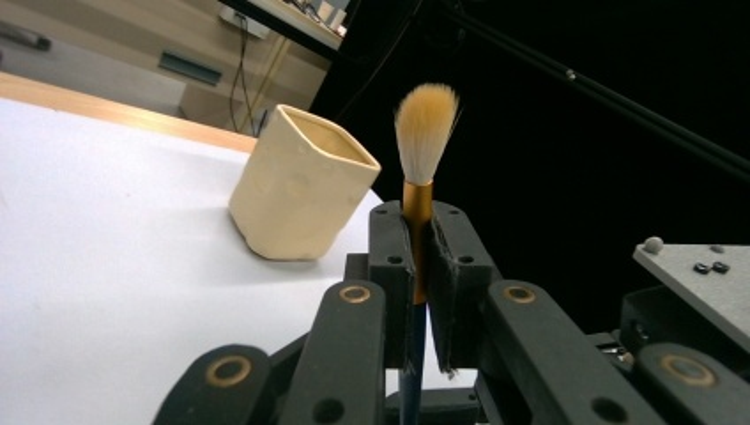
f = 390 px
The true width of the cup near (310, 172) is 9.5 cm.
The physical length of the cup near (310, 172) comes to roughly 13.7 cm.
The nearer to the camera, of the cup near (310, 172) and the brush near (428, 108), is the brush.
